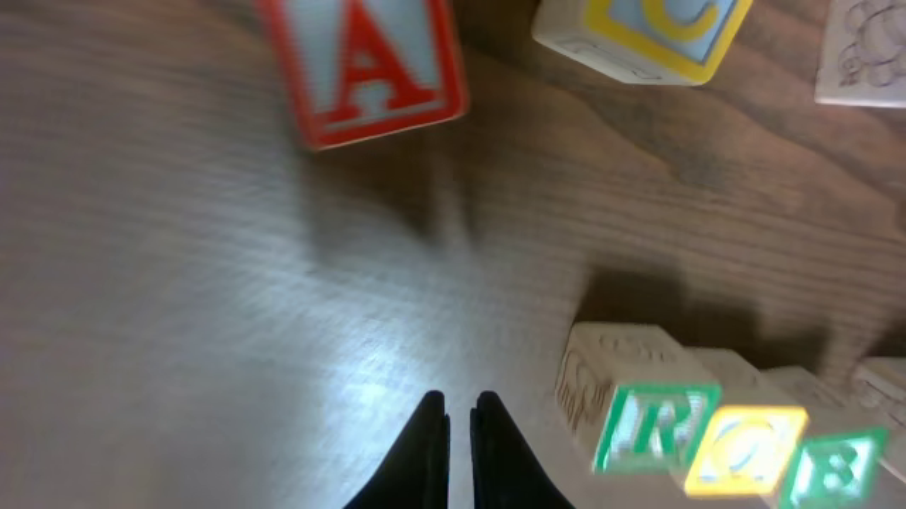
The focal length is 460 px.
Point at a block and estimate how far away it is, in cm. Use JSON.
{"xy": [649, 41], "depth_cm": 8.3}
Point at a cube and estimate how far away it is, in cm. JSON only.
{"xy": [756, 426], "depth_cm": 12.3}
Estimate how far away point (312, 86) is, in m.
0.077
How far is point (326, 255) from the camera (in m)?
0.120
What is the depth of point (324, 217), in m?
0.116
